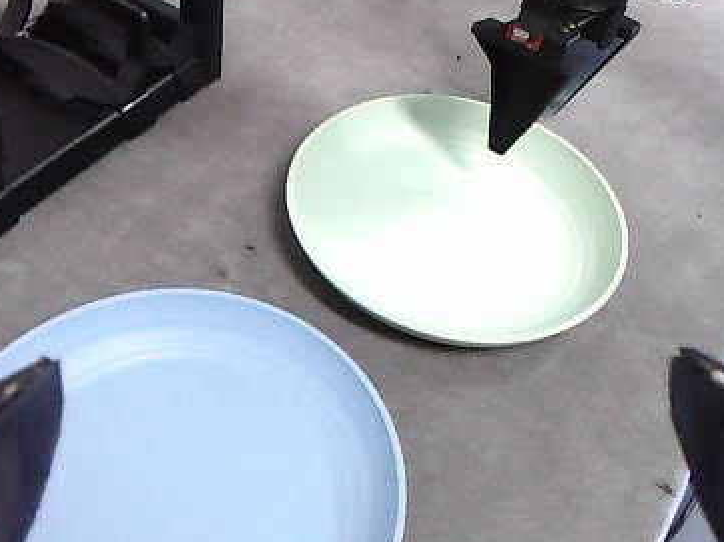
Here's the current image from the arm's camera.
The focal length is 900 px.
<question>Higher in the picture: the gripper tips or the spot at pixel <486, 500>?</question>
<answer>the gripper tips</answer>
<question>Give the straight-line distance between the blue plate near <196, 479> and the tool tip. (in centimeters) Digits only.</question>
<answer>30.0</answer>
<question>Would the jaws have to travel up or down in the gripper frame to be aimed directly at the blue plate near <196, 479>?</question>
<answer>down</answer>
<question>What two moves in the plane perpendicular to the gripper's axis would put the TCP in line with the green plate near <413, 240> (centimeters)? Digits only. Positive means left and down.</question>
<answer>-2.6, 13.5</answer>
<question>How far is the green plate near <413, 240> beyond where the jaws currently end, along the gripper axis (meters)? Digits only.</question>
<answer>0.372</answer>
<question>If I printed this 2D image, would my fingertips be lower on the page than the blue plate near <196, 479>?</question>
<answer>no</answer>
